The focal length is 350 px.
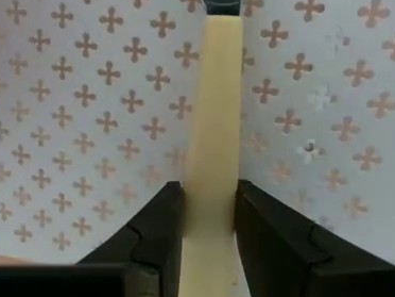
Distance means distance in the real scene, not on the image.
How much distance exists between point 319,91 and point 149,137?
0.054 metres

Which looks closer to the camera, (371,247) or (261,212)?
(261,212)

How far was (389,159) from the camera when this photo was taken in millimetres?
104

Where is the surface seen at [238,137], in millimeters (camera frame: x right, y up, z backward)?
(12, 3, -100)

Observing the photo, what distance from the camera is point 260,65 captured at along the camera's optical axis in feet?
0.328

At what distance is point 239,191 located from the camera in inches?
3.93

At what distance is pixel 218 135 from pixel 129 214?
4.5cm

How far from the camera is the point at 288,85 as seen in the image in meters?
0.101

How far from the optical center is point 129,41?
0.102m

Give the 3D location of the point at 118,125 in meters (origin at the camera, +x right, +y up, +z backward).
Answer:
(-0.026, 0.008, -0.111)

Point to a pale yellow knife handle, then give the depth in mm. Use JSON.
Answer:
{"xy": [211, 125], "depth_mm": 99}

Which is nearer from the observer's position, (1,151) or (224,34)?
(224,34)

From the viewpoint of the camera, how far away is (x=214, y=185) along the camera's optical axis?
0.102 m

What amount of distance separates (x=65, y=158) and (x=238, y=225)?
0.063 metres

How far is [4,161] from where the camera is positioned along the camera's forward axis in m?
0.119

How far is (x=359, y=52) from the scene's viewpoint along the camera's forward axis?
0.315ft

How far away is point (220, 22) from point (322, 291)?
0.068 m
